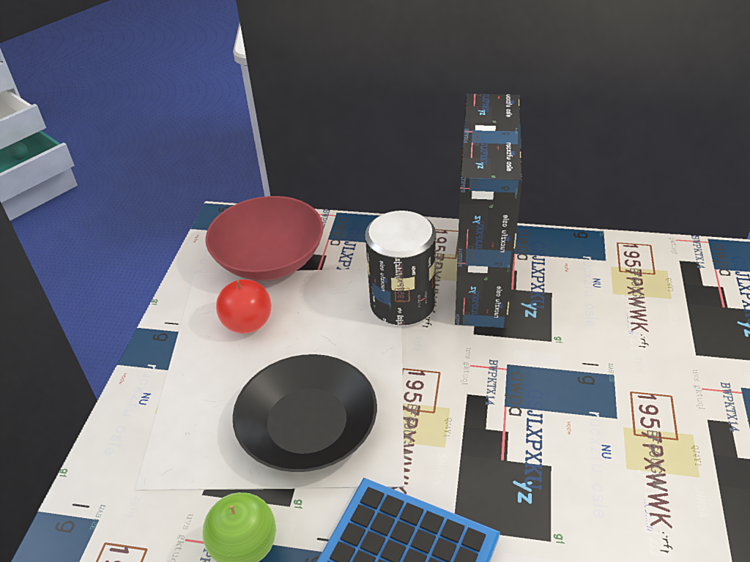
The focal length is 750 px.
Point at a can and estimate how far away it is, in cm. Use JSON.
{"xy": [401, 267], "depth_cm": 77.2}
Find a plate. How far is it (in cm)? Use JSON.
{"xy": [305, 413], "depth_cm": 75.3}
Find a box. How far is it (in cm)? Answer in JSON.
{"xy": [488, 208], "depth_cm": 72.0}
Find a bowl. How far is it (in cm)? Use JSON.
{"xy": [264, 237], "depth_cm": 95.2}
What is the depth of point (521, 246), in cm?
92.6
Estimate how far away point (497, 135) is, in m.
0.747
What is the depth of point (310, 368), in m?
0.780
